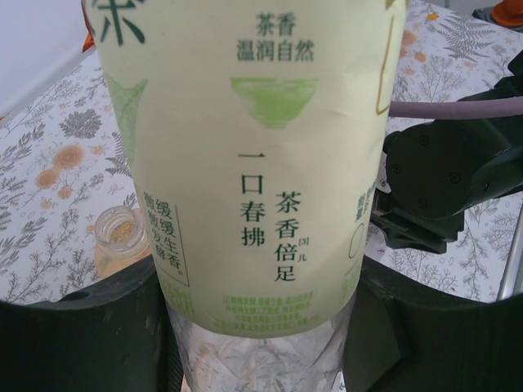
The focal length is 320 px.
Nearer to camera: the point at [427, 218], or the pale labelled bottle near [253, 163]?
pale labelled bottle near [253, 163]
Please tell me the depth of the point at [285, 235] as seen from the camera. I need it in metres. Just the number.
0.069
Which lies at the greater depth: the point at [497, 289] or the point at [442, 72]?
point at [442, 72]
